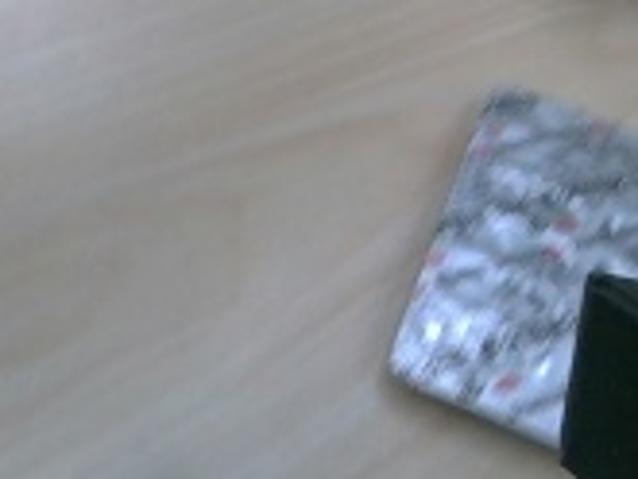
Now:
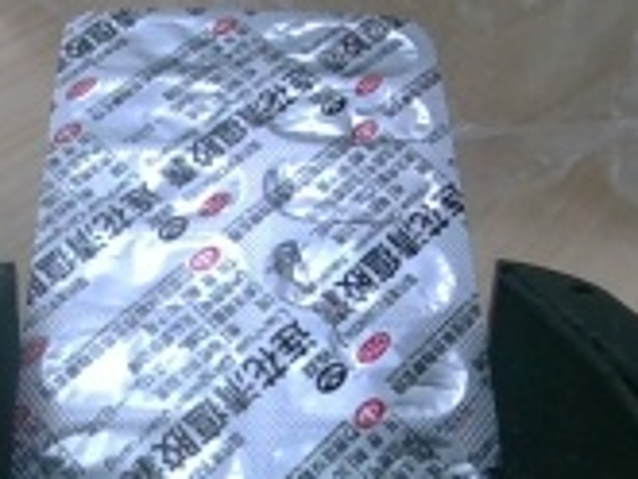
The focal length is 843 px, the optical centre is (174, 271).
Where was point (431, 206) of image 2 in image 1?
moved
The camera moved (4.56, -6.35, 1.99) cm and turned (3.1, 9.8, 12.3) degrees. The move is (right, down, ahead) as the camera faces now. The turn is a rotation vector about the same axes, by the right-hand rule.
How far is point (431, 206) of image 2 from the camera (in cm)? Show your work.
Match in image 1: it moved, so can't triangulate
Depth by eye ≈ 10.2 cm
